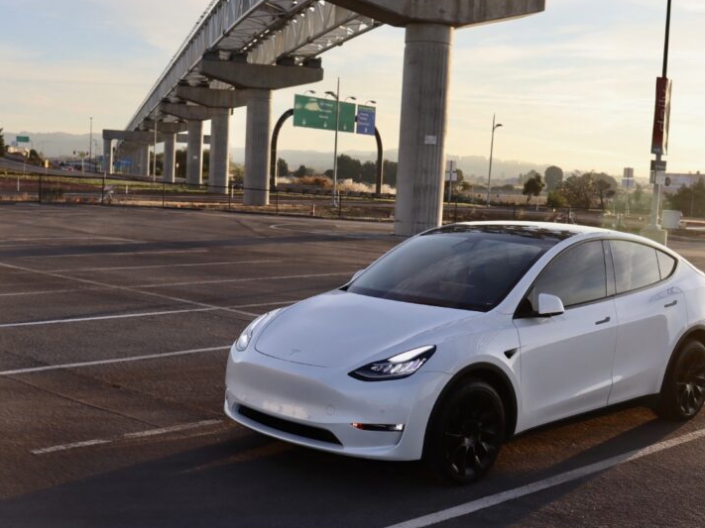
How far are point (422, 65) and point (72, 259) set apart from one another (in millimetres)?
13971

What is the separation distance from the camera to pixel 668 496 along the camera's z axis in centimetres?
627

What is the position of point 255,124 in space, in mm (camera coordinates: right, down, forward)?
(-5214, -7496, 54210)

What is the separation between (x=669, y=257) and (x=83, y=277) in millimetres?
11125

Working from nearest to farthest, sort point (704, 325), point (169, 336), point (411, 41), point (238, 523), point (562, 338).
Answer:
point (238, 523) → point (562, 338) → point (704, 325) → point (169, 336) → point (411, 41)

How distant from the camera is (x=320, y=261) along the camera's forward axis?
2180cm

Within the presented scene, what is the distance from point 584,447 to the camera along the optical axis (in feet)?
24.2

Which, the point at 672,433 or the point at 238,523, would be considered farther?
the point at 672,433

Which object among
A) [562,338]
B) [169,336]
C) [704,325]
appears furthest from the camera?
[169,336]

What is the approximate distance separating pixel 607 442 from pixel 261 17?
119 feet

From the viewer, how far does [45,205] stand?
134 feet

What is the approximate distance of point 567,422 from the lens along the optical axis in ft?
23.1

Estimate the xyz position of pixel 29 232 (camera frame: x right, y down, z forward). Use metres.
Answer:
(-8.39, -0.82, 26.19)

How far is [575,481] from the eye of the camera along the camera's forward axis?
6501 millimetres

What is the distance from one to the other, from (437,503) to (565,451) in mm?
1638

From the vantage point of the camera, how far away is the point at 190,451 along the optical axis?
6.88m

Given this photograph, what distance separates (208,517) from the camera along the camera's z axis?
5567 millimetres

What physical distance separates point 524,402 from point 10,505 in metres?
3.23

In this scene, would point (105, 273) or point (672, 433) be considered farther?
point (105, 273)

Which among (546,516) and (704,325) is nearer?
(546,516)

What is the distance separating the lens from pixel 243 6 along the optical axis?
40.2 metres

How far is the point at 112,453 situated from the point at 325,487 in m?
1.56

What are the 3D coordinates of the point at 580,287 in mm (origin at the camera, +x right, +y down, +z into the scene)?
(1651, 173, 7251)
